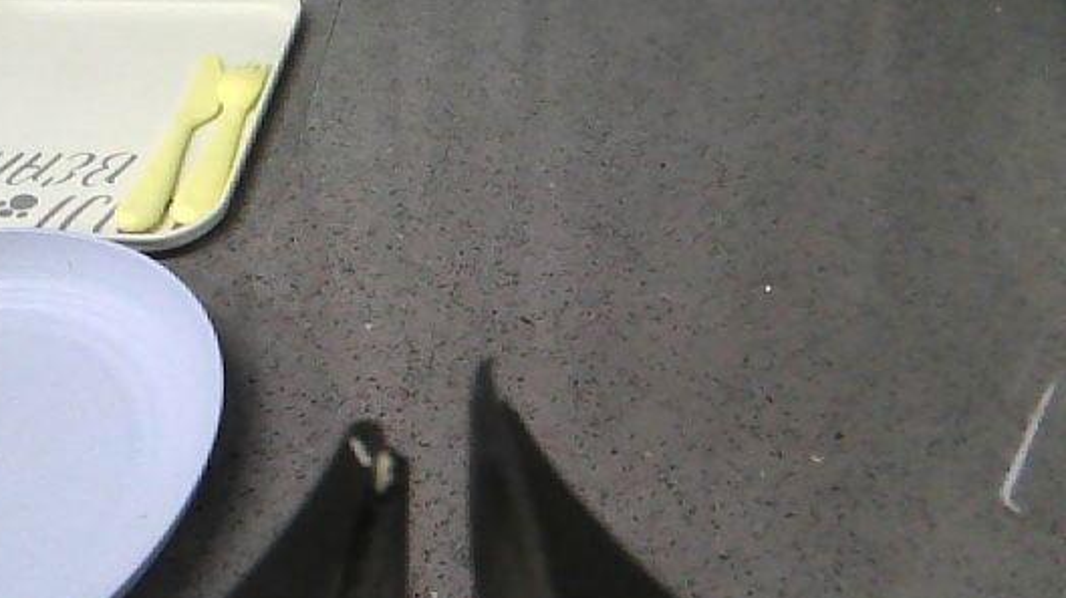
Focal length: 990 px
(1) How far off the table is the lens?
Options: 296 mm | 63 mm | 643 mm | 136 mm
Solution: 296 mm
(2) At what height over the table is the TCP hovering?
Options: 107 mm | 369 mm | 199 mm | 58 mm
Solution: 199 mm
